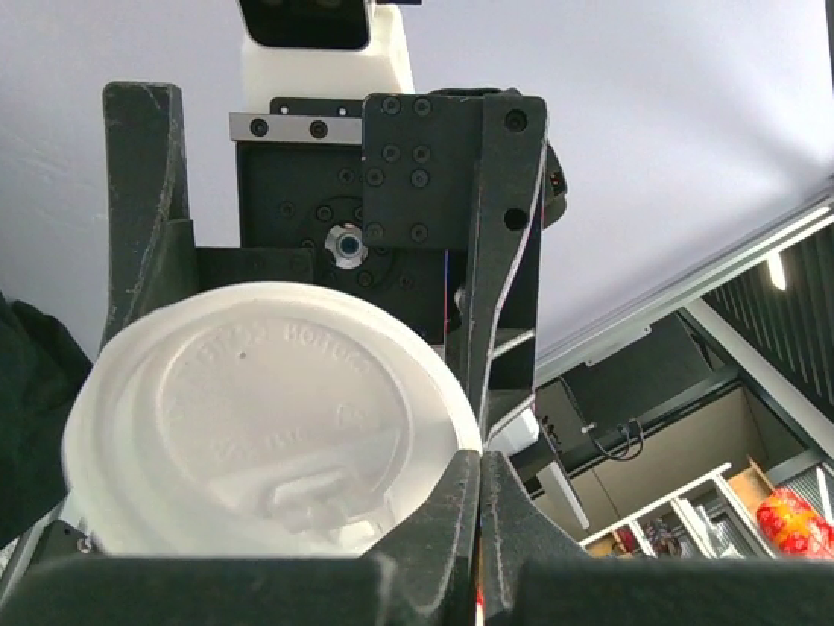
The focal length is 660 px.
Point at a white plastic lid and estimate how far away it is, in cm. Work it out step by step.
Location: (272, 421)
Opposite edges: (69, 419), (476, 419)
Apparent size = 476 - 69 = 407 px
Actual size ≈ 9.3 cm
Distance from the camera = focal length × actual size / apparent size = 660 × 9.3 / 407 = 15.1 cm
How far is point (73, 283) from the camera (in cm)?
69.9
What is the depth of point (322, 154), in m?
0.229
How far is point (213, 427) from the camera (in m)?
0.152
